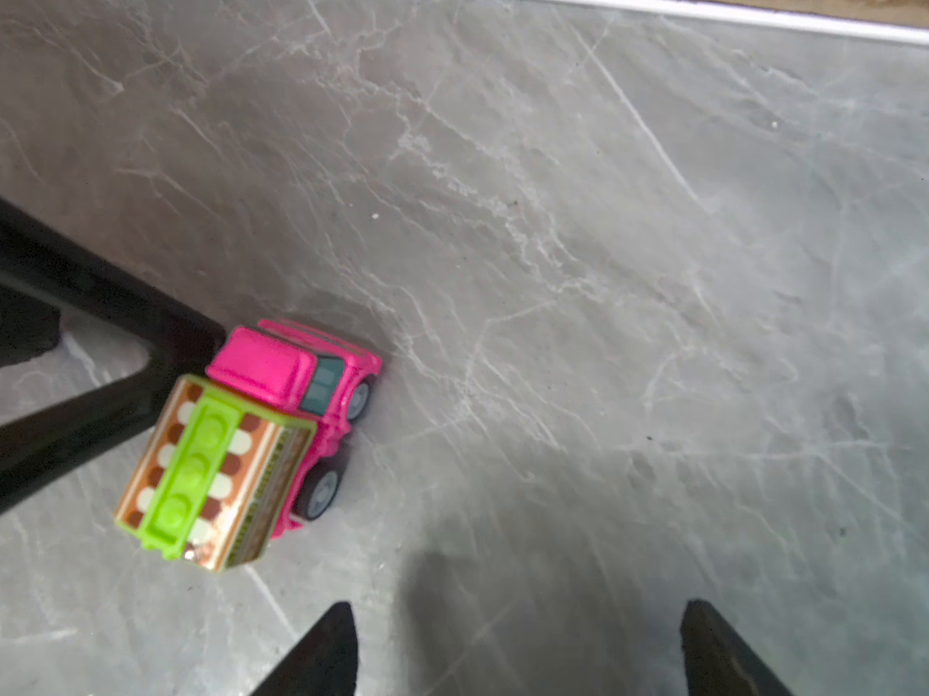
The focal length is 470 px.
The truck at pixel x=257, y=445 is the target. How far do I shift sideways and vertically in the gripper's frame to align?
left 5.0 cm and up 3.2 cm

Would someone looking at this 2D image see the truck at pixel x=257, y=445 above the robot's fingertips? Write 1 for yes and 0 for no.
1

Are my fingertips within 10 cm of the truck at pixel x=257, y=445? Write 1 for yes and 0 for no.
1

